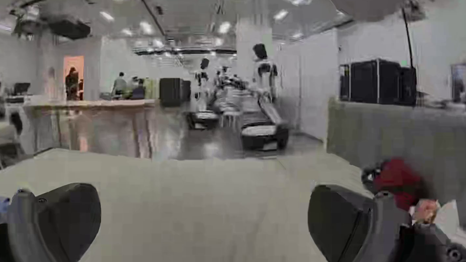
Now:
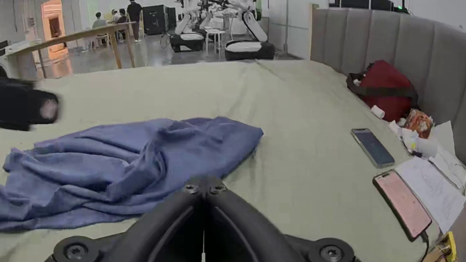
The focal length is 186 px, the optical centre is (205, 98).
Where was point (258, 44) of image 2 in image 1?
[273, 127]
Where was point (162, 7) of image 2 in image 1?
[178, 80]
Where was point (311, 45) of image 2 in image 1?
[327, 136]
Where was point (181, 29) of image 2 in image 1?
[197, 107]
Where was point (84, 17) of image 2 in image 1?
[104, 79]
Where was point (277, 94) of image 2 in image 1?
[298, 203]
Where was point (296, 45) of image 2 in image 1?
[309, 125]
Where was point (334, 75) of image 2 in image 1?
[350, 169]
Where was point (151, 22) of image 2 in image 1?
[167, 93]
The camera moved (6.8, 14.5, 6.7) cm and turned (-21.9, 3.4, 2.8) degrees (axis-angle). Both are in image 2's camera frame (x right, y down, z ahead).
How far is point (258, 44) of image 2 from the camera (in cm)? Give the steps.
In image 1: (273, 127)
Lens distortion: small
Without the rotation = (273, 127) rotated by (21.9, -3.4, -2.8) degrees = (261, 52)
Parallax in y = 52 - 44 = 8 px, too small to triangulate
Depth: about 242.8 cm
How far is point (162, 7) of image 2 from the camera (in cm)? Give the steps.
In image 1: (178, 80)
Lens distortion: too large to triangulate
Depth: about 689.3 cm
